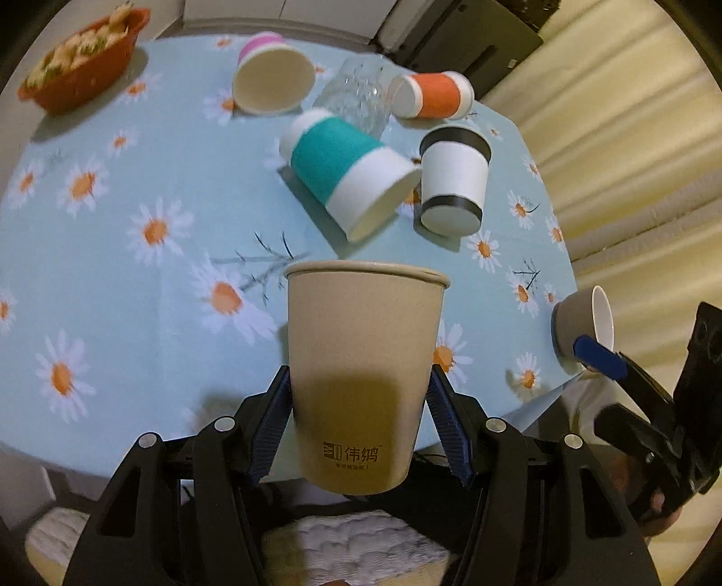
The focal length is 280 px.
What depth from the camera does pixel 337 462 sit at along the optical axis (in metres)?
0.090

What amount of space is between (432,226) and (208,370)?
213 mm

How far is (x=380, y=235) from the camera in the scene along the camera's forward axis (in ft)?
0.745

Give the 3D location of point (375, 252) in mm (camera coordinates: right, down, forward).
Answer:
(10, -39, 222)

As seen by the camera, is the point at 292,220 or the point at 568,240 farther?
the point at 568,240

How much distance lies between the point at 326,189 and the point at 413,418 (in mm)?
146

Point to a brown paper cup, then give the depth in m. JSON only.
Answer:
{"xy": [363, 374], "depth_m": 0.087}

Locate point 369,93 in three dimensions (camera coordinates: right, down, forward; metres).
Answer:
(0.006, -0.175, 0.187)

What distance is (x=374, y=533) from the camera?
13.31 inches

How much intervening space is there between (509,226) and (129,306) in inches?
15.65

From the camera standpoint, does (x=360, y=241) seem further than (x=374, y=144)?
Yes

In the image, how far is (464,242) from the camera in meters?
0.267

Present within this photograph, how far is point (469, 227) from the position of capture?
227 mm

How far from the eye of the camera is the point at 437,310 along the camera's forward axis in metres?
0.101

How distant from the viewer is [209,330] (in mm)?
159

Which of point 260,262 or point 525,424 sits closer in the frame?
point 260,262

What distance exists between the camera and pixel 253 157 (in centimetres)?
19.6

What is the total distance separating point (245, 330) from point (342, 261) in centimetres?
11.3
